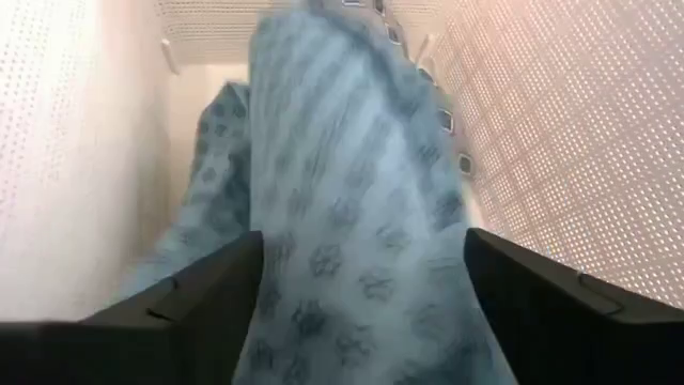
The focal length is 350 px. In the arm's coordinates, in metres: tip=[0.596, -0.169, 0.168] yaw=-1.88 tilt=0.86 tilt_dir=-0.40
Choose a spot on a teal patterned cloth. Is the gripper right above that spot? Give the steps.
Teal patterned cloth: pixel (331, 203)
Where the gripper would land: (374, 251)
Error right in the picture ≈ -0.014 m
Error up in the picture ≈ 0.011 m
Picture right, in the arm's axes = (cos(yaw), sin(yaw)) = (cos(-1.88), sin(-1.88)) = (-0.304, -0.953)
Picture up, in the arm's axes = (-sin(yaw), cos(yaw)) = (0.953, -0.304)
Move = error right × picture right + error up × picture up = -0.014 × (-0.304, -0.953) + 0.011 × (0.953, -0.304) = (0.015, 0.010) m
Goal = tip + move = (0.596, -0.169) + (0.015, 0.010) = (0.611, -0.159) m
Length of the move = √(0.015² + 0.010²) = 0.018 m
Lined up (within 0.02 m)? 0.018 < 0.02, so yes
